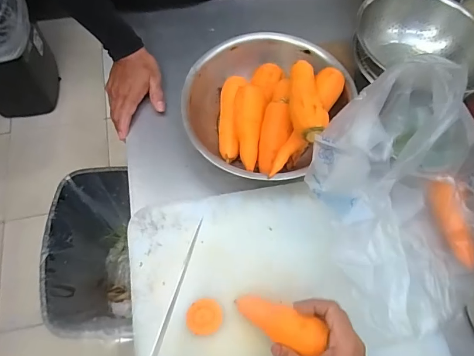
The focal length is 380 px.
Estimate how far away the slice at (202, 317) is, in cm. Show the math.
Edges: (204, 297), (204, 335)
True span ≈ 5.0 cm
Span in pixels = 335 - 297 = 38 px
Distance = focal length × true span / span in pixels = 380 × 5.0 / 38 = 50.0 cm
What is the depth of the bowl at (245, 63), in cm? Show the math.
Edges: (181, 93), (356, 93)
True span ≈ 27.4 cm
Span in pixels = 356 - 181 = 175 px
Distance = focal length × true span / span in pixels = 380 × 27.4 / 175 = 59.5 cm
